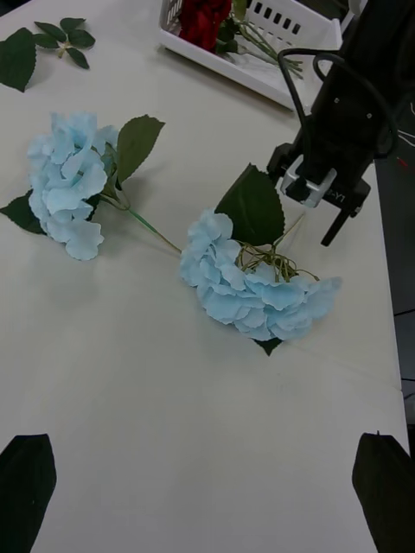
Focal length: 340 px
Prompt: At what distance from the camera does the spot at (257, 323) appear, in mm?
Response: 354 millimetres

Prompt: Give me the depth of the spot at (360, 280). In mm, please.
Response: 509 millimetres

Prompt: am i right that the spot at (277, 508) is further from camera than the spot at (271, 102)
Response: nope

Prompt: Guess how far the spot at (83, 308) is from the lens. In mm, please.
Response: 338 millimetres

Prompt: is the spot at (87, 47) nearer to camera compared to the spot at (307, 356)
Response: nope

